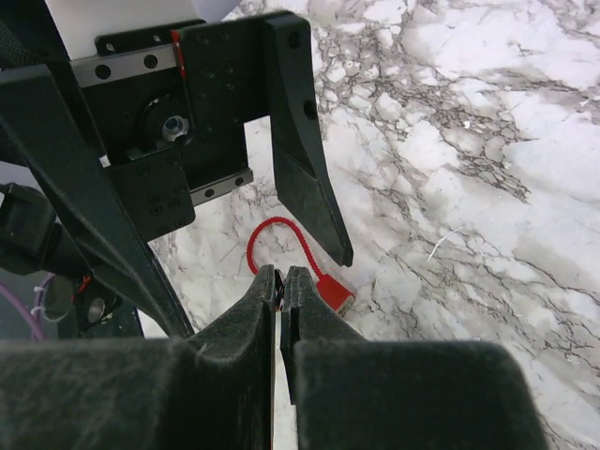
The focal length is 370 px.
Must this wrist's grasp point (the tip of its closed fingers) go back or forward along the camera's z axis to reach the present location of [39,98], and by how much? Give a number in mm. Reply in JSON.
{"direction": "back", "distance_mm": 24}

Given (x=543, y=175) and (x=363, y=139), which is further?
(x=363, y=139)

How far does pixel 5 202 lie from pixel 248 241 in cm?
26.3

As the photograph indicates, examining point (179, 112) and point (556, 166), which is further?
point (556, 166)

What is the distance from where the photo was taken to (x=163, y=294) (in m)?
0.146

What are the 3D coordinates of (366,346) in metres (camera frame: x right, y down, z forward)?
(0.006, 0.011, 0.034)

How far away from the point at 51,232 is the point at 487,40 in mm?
526

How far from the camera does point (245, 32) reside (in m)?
0.169

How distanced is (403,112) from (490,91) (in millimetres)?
79

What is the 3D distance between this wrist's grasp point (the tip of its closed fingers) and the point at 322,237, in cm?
5.4

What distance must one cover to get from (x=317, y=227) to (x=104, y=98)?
0.380 ft

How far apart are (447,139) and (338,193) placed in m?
0.112

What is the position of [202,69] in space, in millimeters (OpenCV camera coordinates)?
(-45, -71, 166)

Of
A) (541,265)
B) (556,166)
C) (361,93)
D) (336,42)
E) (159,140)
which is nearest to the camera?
(159,140)

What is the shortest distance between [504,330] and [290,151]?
198 mm

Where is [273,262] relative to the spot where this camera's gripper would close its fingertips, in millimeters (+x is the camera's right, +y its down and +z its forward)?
(-22, 17, 222)

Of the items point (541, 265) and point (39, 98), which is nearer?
point (39, 98)

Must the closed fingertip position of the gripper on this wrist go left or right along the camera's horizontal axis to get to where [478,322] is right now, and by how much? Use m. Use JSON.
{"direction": "right", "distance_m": 0.136}

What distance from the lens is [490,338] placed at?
26.0 centimetres

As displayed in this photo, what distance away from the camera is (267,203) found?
1.326 ft

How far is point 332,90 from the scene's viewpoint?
42.7cm

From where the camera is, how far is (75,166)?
5.36 inches

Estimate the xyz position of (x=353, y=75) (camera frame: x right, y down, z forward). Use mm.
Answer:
(60, -173, 420)

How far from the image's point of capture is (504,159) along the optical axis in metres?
0.304

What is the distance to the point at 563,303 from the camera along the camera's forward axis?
248mm

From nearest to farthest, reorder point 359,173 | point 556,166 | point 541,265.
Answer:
1. point 541,265
2. point 556,166
3. point 359,173

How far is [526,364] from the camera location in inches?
9.63
